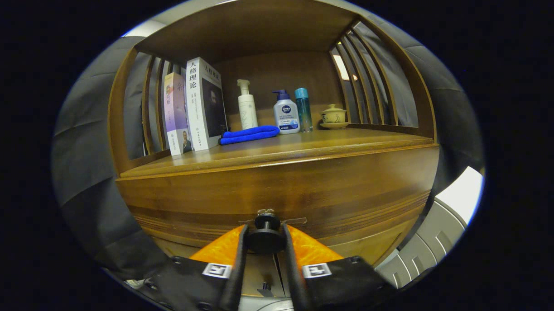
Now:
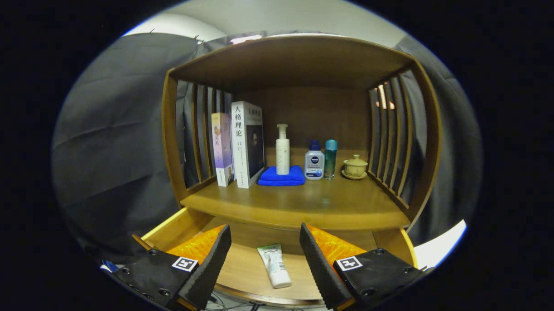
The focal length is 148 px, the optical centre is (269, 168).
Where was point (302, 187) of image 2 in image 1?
[278, 140]
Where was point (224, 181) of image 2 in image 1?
[178, 148]
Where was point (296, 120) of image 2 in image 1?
[257, 83]
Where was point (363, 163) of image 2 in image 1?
[342, 110]
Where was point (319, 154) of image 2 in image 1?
[289, 103]
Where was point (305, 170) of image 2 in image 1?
[278, 123]
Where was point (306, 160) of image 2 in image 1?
[276, 111]
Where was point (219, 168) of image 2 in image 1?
[170, 132]
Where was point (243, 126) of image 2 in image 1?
[199, 78]
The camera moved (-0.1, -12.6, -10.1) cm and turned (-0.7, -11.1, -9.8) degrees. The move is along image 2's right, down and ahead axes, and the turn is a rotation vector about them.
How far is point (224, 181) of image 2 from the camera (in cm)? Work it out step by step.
In image 1: (178, 148)
Lens distortion: too large to triangulate
Depth by eye ≈ 41.3 cm
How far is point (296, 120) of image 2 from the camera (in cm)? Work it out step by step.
In image 1: (257, 83)
Lens distortion: too large to triangulate
Depth by eye ≈ 50.3 cm
